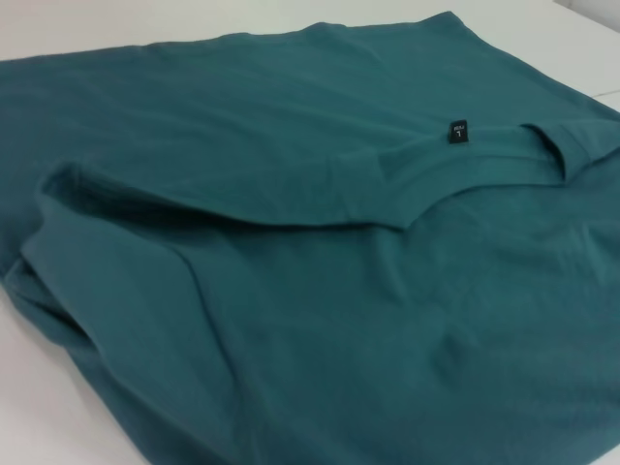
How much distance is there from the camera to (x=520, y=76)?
22.39 inches

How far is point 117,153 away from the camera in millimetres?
350

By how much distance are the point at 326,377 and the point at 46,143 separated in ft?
0.72

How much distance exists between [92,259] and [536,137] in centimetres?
32.5

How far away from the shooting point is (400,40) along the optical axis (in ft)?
1.91

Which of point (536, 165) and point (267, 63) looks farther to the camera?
point (267, 63)

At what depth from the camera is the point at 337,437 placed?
22.2cm

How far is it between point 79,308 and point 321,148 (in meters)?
0.21

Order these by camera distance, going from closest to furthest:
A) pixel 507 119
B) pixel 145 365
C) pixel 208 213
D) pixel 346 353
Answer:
pixel 145 365 < pixel 346 353 < pixel 208 213 < pixel 507 119

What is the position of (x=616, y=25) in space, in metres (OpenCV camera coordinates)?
(0.407, -0.274, 0.774)

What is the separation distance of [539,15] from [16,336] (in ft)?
2.39

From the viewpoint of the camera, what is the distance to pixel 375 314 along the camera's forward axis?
10.91 inches

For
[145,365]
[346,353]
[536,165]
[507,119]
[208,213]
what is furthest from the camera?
[507,119]

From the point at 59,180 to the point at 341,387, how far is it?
0.17 metres

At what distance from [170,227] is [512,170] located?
0.24 metres

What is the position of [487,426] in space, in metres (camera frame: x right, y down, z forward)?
(0.074, 0.076, 0.238)

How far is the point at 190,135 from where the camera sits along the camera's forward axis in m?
0.38

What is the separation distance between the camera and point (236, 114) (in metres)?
0.41

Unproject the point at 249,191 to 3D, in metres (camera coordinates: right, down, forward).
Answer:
(-0.031, -0.026, 0.340)

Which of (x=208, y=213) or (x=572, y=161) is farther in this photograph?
(x=572, y=161)

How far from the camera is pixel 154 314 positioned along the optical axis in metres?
0.24

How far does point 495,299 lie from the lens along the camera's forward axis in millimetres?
299

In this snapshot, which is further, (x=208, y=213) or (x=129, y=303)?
(x=208, y=213)
